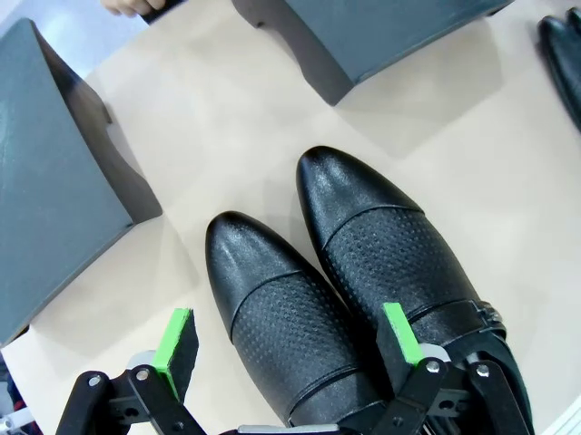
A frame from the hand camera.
Please compare point (x=89, y=178) and point (x=497, y=179) and say which is nearer to the camera.
A: point (x=89, y=178) B: point (x=497, y=179)
A

I want to know how far point (x=362, y=220) is from the camera.
A: 38.6 cm B: 21.0 cm C: 11.4 cm
B

Estimate how far from the lens point (x=174, y=207) is.
A: 58.9 cm B: 12.8 cm C: 27.5 cm
C

Please tell me the depth of point (x=362, y=262) as seen from the camera.
A: 34.1 cm B: 19.9 cm C: 6.8 cm D: 11.6 cm
B

